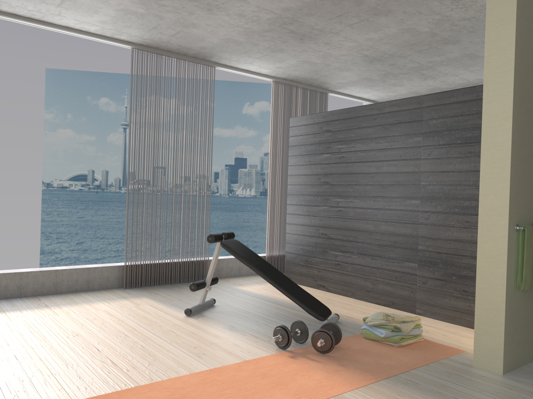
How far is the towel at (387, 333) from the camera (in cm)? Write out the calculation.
Edges: (361, 328), (422, 332)
Actual span ≈ 49.2 cm
Apparent span = √((422 − 361)² + (332 − 328)²) = 61 px
Focal length ≈ 460 px
Depth = focal length × actual span ÷ apparent span = 460 × 49.2 ÷ 61 = 371.0 cm
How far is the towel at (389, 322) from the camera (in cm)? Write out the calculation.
Edges: (363, 318), (419, 324)
Actual span ≈ 45.5 cm
Apparent span = √((419 − 363)² + (324 − 318)²) = 56 px
Depth = focal length × actual span ÷ apparent span = 460 × 45.5 ÷ 56 = 373.8 cm
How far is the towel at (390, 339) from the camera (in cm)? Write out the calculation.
Edges: (361, 330), (420, 337)
Actual span ≈ 47.9 cm
Apparent span = √((420 − 361)² + (337 − 330)²) = 59 px
Depth = focal length × actual span ÷ apparent span = 460 × 47.9 ÷ 59 = 373.5 cm
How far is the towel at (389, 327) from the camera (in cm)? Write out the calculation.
Edges: (362, 320), (419, 325)
Actual span ≈ 46.3 cm
Apparent span = √((419 − 362)² + (325 − 320)²) = 57 px
Depth = focal length × actual span ÷ apparent span = 460 × 46.3 ÷ 57 = 373.6 cm
